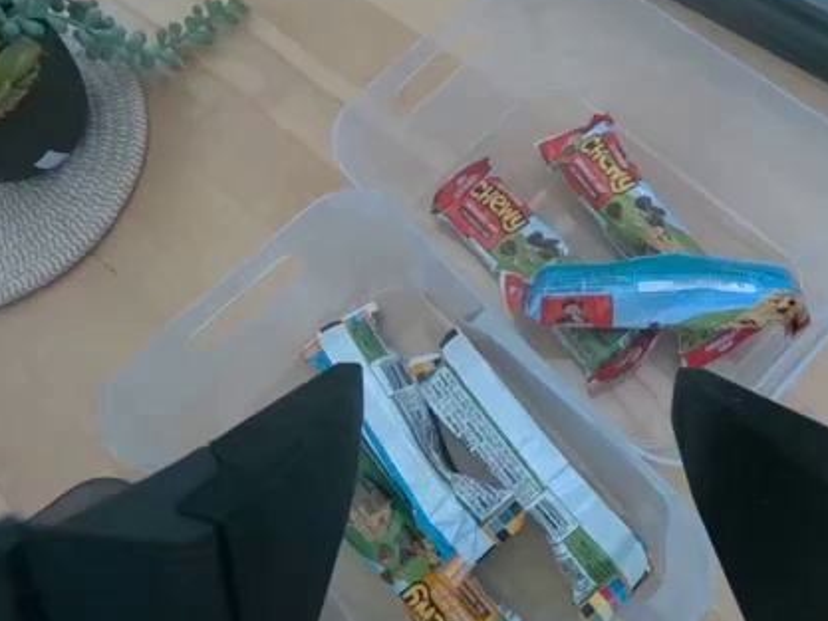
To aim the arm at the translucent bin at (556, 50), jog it 4.1 cm to the right and 5.7 cm up.
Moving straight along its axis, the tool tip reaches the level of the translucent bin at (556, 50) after 28.7 cm.
